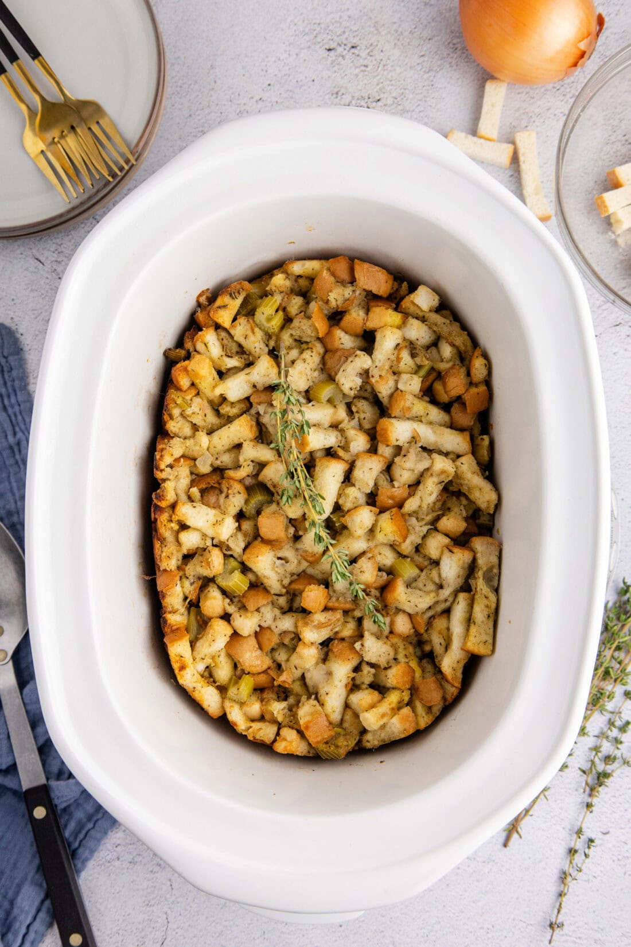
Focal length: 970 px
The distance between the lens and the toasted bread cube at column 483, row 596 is 451 millimetres.
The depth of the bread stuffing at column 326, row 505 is 459 millimetres.
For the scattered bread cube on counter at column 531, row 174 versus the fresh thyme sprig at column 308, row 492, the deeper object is the scattered bread cube on counter.
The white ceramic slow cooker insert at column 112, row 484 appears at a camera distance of 448 millimetres.
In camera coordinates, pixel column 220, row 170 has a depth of 435 millimetres.
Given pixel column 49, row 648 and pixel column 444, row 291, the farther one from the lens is pixel column 444, row 291.
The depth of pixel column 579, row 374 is 414 millimetres.
